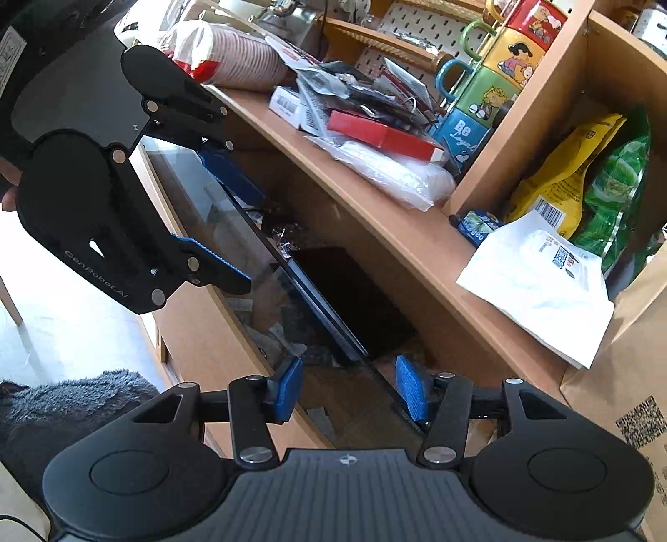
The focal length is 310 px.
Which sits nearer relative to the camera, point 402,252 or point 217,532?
point 217,532

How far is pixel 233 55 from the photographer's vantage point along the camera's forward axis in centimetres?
27.6

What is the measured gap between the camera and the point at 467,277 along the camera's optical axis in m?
0.176

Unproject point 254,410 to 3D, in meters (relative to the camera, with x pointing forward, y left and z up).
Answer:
(0.074, 0.023, -0.031)

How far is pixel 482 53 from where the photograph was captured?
0.291 metres

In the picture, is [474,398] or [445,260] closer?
[474,398]

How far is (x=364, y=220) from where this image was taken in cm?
21.4

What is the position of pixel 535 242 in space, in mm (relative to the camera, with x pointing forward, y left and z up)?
(212, -152, 40)

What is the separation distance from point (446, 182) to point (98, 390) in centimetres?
51.0

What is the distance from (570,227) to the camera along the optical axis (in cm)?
28.3

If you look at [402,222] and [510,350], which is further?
[402,222]

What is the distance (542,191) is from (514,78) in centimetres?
15.5

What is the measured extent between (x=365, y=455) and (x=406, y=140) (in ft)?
0.797

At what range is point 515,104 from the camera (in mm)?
217

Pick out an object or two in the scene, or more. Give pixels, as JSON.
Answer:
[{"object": "grey fuzzy rug", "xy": [62, 400]}]

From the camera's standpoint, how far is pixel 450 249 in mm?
234

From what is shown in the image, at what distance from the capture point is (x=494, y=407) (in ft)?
0.257

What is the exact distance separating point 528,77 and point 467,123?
0.373 feet
